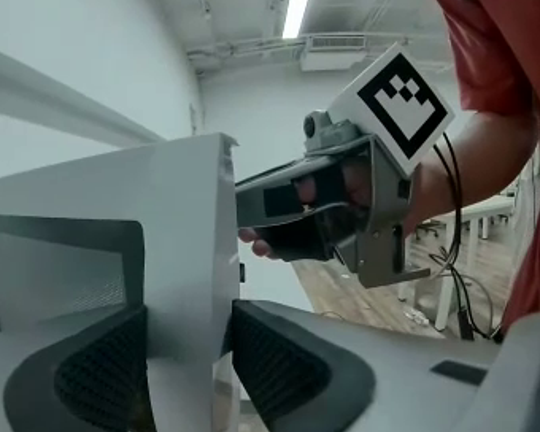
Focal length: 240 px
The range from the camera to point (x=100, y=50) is 0.9 m.
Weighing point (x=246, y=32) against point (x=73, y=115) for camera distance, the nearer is point (x=73, y=115).
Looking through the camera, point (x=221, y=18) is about 2.5 m away.
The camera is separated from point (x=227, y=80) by 3.8 m.
